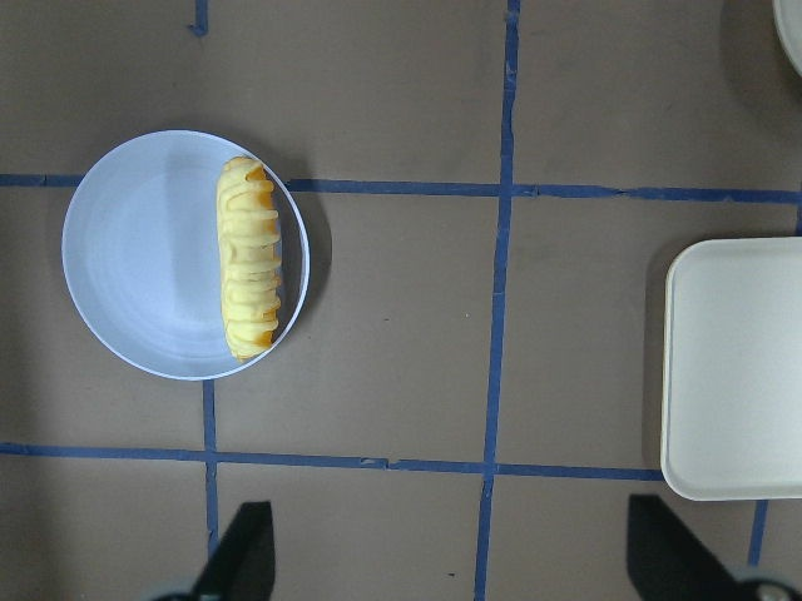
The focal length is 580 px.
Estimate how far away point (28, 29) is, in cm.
46.5
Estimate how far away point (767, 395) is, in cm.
48.3
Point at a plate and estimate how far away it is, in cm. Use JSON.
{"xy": [140, 259], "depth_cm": 48.9}
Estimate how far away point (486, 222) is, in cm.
47.4
